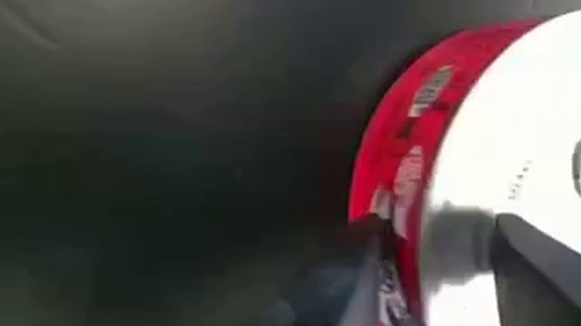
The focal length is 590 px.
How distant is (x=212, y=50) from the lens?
0.112 meters

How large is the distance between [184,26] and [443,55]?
0.050 meters

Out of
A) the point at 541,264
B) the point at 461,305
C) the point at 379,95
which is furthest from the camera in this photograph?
the point at 379,95

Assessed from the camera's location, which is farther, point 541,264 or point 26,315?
point 26,315

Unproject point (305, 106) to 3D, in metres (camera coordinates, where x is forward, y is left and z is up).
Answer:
(0.119, -0.003, 0.011)

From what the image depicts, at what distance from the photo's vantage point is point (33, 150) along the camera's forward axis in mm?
105

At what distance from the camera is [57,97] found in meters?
0.105

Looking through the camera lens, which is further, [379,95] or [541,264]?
[379,95]

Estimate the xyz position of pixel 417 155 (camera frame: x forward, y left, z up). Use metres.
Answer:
(0.101, -0.022, 0.001)

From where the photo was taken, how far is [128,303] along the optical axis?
0.112 m

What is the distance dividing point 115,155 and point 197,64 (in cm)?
2.2

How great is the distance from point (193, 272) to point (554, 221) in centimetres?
6.9

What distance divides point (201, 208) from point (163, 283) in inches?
0.59

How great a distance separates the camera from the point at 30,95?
0.104m

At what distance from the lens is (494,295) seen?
0.105 meters

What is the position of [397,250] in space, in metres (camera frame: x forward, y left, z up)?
(0.101, -0.019, -0.015)

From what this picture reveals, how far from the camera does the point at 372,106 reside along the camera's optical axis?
124 mm

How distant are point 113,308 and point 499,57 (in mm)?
81

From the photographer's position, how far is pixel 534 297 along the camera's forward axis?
0.078 meters

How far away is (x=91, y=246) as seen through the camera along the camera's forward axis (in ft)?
0.359

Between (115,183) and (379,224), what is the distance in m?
0.047

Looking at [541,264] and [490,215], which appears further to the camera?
[490,215]

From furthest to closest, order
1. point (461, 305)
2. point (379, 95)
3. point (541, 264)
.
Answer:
1. point (379, 95)
2. point (461, 305)
3. point (541, 264)
